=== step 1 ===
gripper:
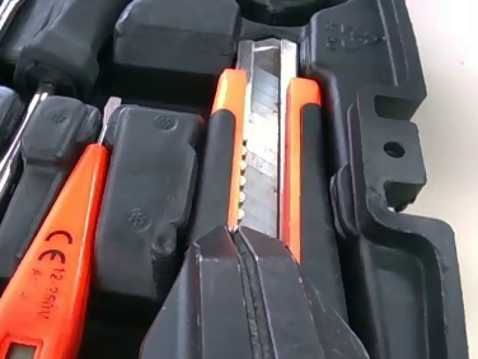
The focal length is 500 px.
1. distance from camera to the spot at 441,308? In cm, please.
approx. 9.5 cm
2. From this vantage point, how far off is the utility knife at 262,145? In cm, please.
approx. 12.7 cm
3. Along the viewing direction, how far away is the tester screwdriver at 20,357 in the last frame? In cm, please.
approx. 8.4 cm
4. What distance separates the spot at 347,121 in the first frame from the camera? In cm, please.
approx. 12.7 cm
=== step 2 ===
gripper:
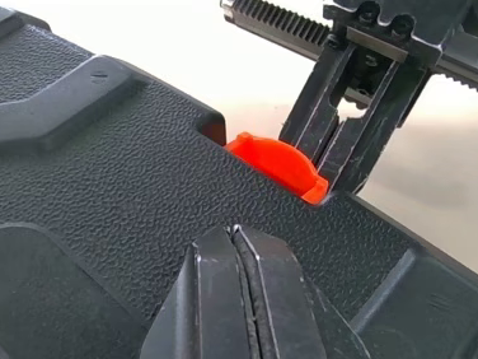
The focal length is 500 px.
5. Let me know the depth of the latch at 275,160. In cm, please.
approx. 13.4 cm
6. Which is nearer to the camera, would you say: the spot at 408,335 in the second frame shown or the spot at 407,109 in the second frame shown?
the spot at 408,335 in the second frame shown
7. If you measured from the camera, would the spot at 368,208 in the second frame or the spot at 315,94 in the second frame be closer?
the spot at 368,208 in the second frame
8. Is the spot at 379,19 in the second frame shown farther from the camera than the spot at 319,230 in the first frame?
yes
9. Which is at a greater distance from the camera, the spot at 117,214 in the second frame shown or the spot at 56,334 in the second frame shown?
the spot at 117,214 in the second frame shown
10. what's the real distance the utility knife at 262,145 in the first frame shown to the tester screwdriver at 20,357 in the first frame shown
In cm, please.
approx. 7.3 cm
